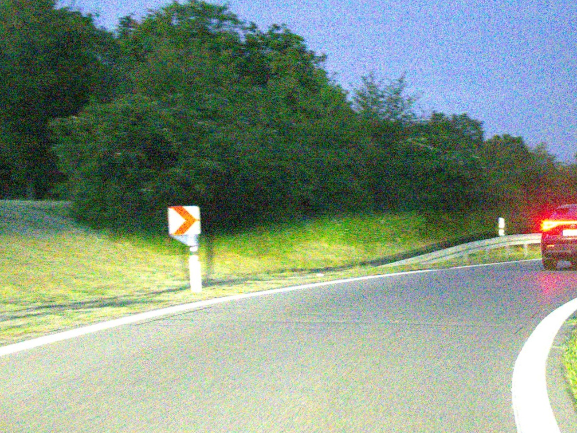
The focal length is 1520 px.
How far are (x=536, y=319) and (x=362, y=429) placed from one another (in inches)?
456

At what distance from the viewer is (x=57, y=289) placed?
27.4m

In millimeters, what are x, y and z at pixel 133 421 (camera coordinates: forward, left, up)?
(11189, 1143, -1498)

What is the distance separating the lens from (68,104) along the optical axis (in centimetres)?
4594

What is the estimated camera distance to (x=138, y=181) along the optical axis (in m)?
36.8

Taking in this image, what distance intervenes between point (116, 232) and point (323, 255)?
9.15 m

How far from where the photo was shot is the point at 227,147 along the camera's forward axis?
38455mm

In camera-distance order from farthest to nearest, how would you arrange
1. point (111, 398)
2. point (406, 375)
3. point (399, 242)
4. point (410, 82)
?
point (410, 82), point (399, 242), point (406, 375), point (111, 398)

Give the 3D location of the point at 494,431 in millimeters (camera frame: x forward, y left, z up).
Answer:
(11006, -1496, -1551)

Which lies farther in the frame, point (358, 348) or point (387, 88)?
point (387, 88)

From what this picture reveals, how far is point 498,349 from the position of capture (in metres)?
17.5

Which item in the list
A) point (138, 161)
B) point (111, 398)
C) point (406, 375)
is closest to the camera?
point (111, 398)

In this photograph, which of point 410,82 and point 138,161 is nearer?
point 138,161

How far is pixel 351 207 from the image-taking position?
48003 mm

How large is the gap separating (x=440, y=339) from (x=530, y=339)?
1.17m

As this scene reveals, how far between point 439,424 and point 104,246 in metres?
24.0

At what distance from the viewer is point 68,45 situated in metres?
45.6

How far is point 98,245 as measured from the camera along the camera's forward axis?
34.4 metres

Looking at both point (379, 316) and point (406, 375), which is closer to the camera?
point (406, 375)

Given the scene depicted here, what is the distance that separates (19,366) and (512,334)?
7.15 metres

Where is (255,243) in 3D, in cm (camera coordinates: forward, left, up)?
(4017, 87, -71)

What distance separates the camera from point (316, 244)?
147 feet

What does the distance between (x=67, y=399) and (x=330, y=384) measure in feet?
8.37
